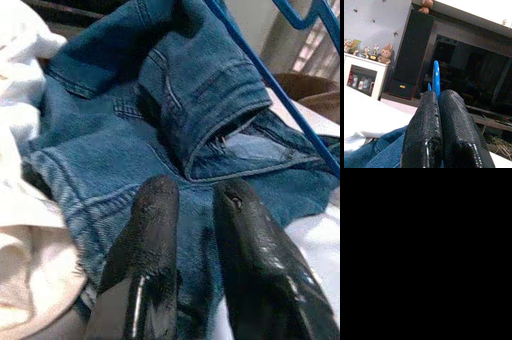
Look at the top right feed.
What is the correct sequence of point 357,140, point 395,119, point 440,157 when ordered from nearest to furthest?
point 440,157
point 357,140
point 395,119

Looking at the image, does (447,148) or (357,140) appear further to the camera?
(357,140)

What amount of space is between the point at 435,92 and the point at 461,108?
0.097 feet

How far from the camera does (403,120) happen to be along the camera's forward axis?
572mm

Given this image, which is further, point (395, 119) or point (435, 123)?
point (395, 119)

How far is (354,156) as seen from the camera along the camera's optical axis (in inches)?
10.40

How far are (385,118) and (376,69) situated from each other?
2.599ft

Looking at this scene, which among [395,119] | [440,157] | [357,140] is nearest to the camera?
[440,157]

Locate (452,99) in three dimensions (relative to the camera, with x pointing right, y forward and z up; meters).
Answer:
(0.014, 0.081, -0.009)

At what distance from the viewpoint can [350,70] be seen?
123.4 cm

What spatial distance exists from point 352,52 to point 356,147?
4.583 ft

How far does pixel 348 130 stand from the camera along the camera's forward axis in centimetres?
28.7

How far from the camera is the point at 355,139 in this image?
29.4 centimetres

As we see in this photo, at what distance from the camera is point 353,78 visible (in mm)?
1278

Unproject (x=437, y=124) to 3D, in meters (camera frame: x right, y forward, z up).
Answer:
(0.004, 0.060, -0.017)

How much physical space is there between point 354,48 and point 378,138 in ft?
4.627

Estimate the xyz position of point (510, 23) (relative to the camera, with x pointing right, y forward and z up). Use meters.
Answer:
(0.804, 1.377, 0.590)

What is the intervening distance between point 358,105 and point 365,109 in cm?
4.8

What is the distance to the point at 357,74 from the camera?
4.137ft

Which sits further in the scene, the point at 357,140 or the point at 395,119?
the point at 395,119

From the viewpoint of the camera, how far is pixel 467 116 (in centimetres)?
6.6

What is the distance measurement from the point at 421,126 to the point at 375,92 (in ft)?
4.165

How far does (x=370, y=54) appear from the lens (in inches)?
59.60
